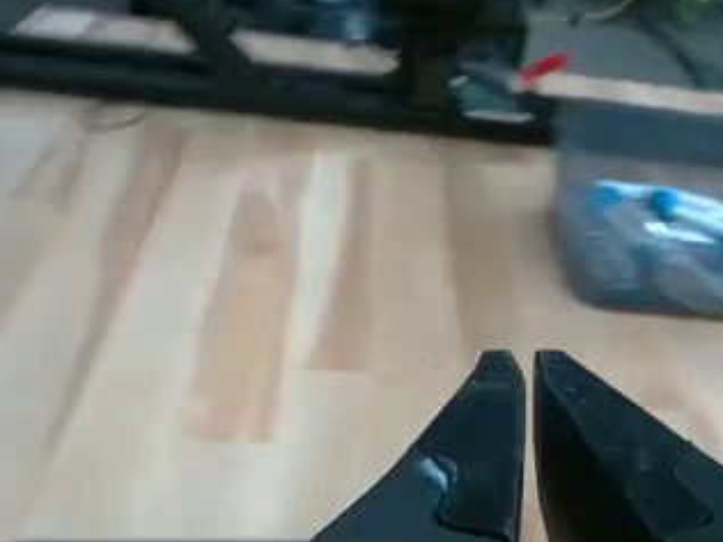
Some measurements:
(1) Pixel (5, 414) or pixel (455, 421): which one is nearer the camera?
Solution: Pixel (455, 421)
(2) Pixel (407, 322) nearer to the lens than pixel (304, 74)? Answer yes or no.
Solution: Yes
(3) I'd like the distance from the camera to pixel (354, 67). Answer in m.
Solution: 0.677 m
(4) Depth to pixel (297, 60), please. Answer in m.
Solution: 0.696 m
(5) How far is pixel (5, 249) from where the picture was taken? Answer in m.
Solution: 0.438 m
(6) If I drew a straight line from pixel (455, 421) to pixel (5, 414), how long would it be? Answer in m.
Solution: 0.311 m
